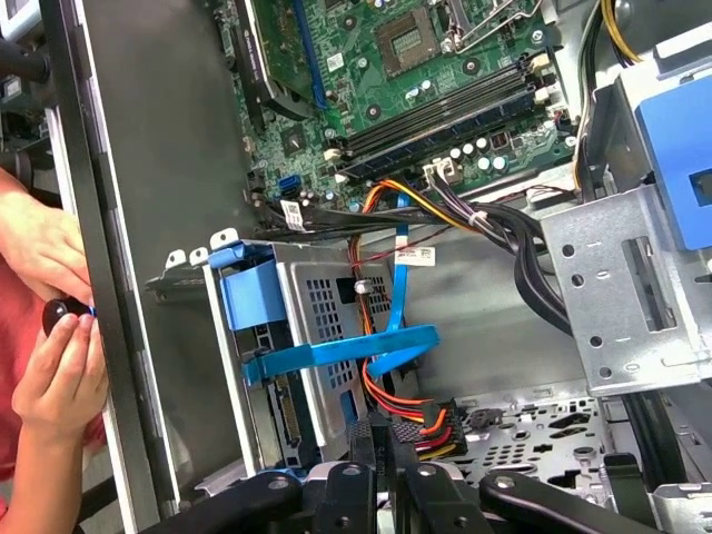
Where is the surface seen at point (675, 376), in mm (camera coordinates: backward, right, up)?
(-131, 97, -31)

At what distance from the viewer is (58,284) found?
461mm

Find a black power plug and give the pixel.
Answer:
(452, 426)

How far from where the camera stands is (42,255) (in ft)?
1.55

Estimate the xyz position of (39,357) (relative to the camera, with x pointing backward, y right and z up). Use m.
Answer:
(-0.437, -0.315, -0.084)

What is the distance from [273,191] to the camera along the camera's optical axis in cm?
37.3

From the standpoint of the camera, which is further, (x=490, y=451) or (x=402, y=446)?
(x=490, y=451)

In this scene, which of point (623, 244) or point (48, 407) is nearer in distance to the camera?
point (623, 244)

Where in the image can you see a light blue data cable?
[334,354]

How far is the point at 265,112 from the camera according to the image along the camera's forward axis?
376mm

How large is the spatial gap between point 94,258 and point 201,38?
0.24 meters

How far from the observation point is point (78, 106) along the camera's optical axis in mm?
237

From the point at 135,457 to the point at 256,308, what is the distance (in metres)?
0.10

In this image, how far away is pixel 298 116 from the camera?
0.32 metres

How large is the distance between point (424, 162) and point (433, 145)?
0.02 metres

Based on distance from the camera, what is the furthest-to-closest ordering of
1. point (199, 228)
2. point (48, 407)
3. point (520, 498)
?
point (48, 407) → point (199, 228) → point (520, 498)

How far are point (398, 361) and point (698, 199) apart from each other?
141 millimetres

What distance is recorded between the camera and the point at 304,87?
0.33 metres

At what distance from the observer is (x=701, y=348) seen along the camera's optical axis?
12.9 centimetres
